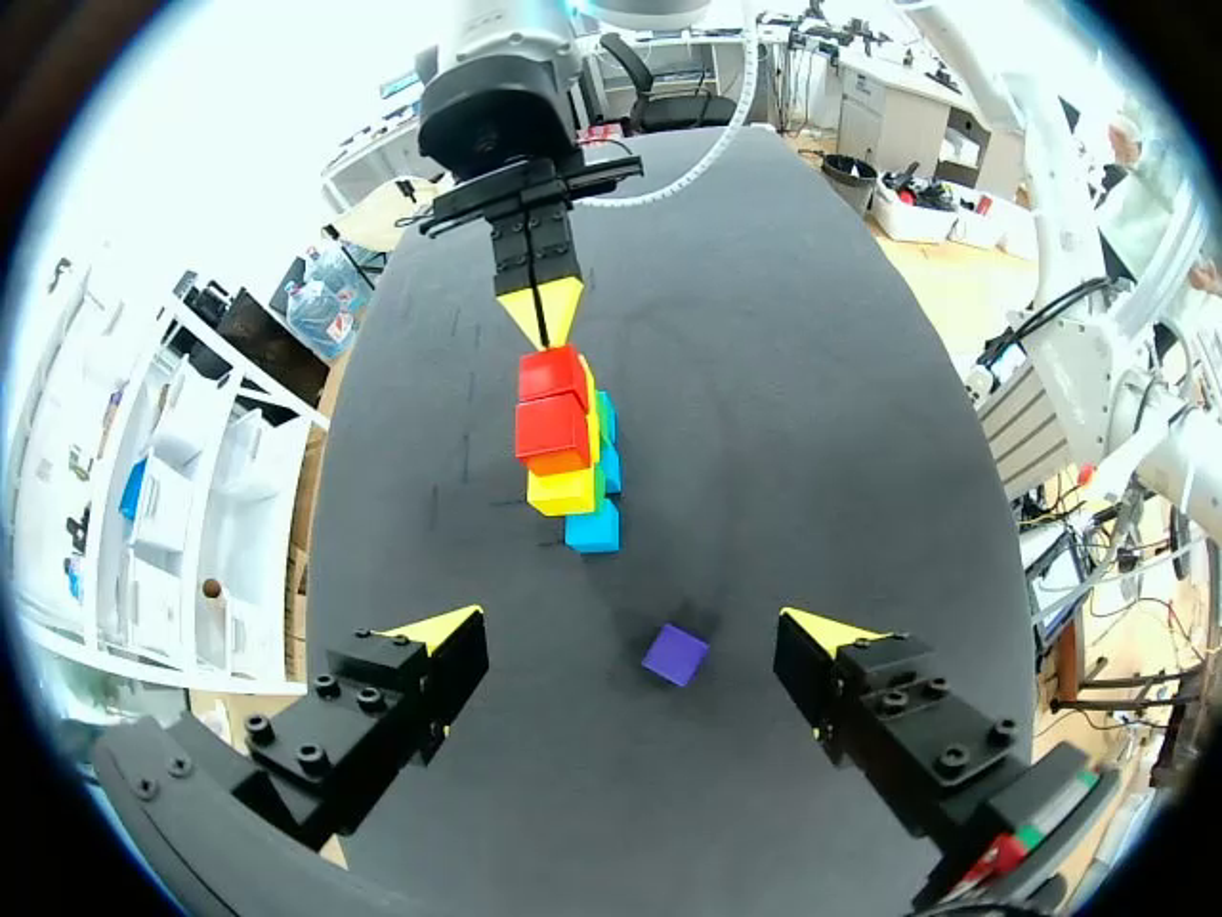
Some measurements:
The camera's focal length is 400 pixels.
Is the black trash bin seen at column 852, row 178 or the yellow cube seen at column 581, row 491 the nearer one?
the yellow cube
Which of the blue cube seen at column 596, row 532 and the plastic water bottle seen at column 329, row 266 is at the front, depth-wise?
the blue cube
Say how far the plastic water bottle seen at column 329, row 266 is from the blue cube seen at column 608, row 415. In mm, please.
2126 mm
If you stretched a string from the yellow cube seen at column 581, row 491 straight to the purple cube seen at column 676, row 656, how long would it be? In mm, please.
113 mm
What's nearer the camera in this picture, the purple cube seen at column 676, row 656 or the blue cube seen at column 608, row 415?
the purple cube
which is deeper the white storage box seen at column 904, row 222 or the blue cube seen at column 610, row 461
the white storage box
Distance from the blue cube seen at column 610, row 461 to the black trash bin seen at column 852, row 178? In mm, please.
1782 mm
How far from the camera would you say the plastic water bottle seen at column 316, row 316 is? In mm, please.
1410 mm
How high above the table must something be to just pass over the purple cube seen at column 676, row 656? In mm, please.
30 mm
